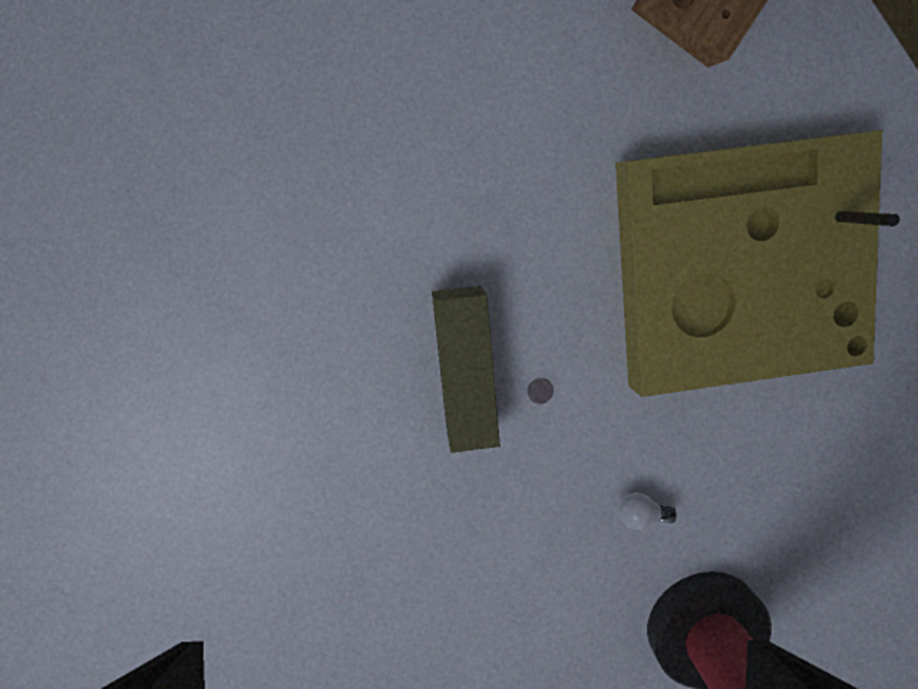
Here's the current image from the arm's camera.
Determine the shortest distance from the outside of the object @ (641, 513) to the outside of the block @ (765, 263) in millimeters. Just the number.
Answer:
76
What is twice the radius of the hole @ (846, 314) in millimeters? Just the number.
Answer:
17
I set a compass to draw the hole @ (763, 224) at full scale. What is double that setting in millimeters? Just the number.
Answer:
21
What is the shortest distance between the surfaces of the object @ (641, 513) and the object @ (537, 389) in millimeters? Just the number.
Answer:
90
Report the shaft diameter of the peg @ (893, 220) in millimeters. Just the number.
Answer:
7
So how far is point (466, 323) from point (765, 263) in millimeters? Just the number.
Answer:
194
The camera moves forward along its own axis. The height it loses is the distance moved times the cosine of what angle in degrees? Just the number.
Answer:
14
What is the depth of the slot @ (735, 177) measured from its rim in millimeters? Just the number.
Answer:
10
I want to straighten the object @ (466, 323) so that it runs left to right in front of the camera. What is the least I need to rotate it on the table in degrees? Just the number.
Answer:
84
